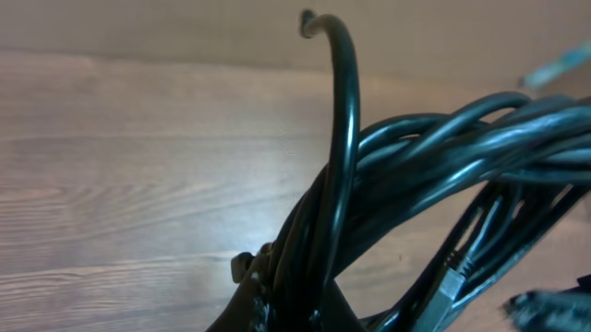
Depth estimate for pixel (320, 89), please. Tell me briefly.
Close to 666 millimetres.
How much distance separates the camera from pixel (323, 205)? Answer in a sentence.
It's about 72 millimetres away.
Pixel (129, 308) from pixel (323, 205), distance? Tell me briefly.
Just about 491 millimetres.
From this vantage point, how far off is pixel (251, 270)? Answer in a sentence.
I'd estimate 82 millimetres.
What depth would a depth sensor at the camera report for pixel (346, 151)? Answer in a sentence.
Its depth is about 71 millimetres.
